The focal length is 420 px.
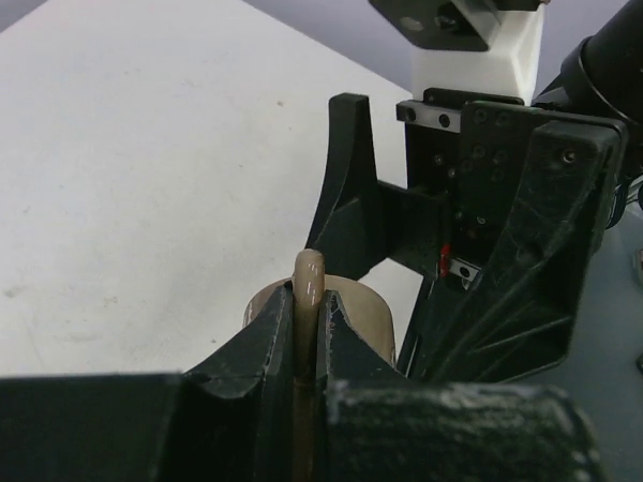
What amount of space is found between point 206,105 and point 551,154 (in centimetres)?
59.3

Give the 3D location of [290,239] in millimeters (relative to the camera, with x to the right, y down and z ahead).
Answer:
(-42, -2, 582)

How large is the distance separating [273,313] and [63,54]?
0.678 metres

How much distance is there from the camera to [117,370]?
45.1 centimetres

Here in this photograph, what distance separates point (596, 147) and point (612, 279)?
2.270 feet

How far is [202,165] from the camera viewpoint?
1.951ft

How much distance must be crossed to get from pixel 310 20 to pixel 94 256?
0.592 m

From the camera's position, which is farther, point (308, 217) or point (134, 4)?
point (134, 4)

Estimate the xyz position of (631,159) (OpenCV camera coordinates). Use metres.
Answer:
(0.176, -0.047, 0.237)

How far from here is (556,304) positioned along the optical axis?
0.548ft

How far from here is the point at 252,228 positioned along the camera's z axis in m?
0.573

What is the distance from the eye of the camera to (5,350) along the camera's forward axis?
1.409ft

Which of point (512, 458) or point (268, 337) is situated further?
point (268, 337)

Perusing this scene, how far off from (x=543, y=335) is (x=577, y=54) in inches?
5.28

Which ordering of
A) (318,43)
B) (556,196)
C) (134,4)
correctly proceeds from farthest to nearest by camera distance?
(318,43) > (134,4) > (556,196)

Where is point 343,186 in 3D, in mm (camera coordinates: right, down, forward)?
(11, -27, 214)

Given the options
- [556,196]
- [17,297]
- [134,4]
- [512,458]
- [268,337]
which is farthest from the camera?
[134,4]

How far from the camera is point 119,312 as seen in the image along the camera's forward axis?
0.478 meters

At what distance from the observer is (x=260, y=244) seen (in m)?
0.566

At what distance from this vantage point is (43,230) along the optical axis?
492mm

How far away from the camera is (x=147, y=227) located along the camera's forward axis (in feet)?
1.745

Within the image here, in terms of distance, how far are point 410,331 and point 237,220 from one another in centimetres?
28.1

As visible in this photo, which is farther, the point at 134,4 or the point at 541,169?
the point at 134,4
